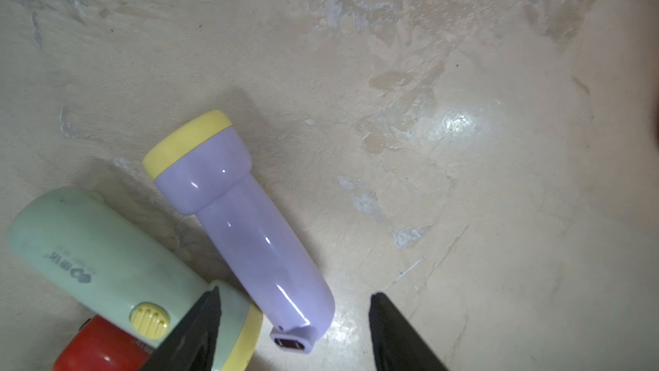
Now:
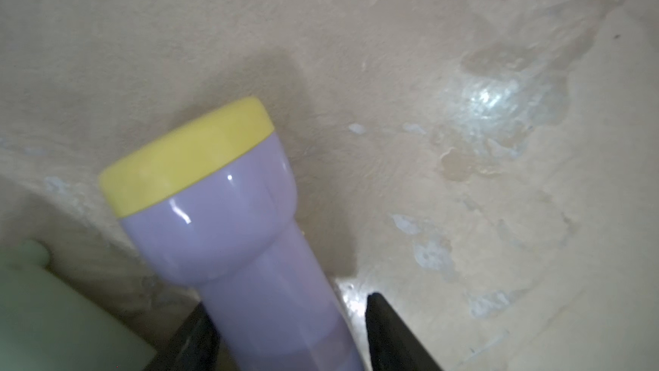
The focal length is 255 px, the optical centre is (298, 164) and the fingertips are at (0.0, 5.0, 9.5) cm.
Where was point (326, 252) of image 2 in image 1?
[296, 203]
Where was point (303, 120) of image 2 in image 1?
[277, 117]
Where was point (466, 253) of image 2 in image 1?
[387, 201]
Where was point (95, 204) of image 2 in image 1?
[145, 174]
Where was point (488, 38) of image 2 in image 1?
[383, 68]
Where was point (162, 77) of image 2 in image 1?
[191, 94]
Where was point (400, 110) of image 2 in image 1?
[335, 110]
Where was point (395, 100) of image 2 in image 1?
[332, 105]
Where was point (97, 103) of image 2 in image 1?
[151, 110]
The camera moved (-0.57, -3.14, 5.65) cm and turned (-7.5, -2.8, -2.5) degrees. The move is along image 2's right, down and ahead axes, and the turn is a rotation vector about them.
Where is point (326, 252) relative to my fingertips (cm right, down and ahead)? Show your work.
Same point in image 1: (296, 203)
Lens distortion: small
Corrected for the turn = (296, 203) rotated by (7.5, 2.8, 2.5) degrees = (307, 169)
Shift in y = 169 − 252 = -83 px
Pixels from centre = 169 − 164 = 5 px
Depth = (focal length × move down − pixels from centre × move ahead) / shift = (255 × (-3.14) − 5 × 5.65) / (-83) = (-800.7 − 28.25) / (-83) = -828.95 / (-83) = 10.0 cm
Right of the camera = (x − centre x) × depth / focal length = (326 − 298) × 10.0 / 255 = 1.1 cm
Down from the camera = (y − centre y) × depth / focal length = (252 − 164) × 10.0 / 255 = 3.5 cm
Offset = (right, down, depth) − fingertips = (1.1, 3.5, 10.0) − (0.0, 5.0, 9.5) = (1.1, -1.5, 0.5) cm
Between the fingers? maybe
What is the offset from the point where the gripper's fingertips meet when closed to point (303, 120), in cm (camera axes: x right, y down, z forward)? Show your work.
Same point in image 1: (277, 117)
Lens distortion: small, but non-square pixels can throw off triangulation
Depth by eye ≈ 9.4 cm
Right of the camera = (x − centre x) × depth / focal length = (303 − 298) × 9.4 / 255 = 0.2 cm
Down from the camera = (y − centre y) × depth / focal length = (120 − 164) × 9.4 / 255 = -1.6 cm
Offset = (right, down, depth) − fingertips = (0.2, -1.6, 9.4) − (0.0, 5.0, 9.5) = (0.2, -6.6, -0.1) cm
Between the fingers? no
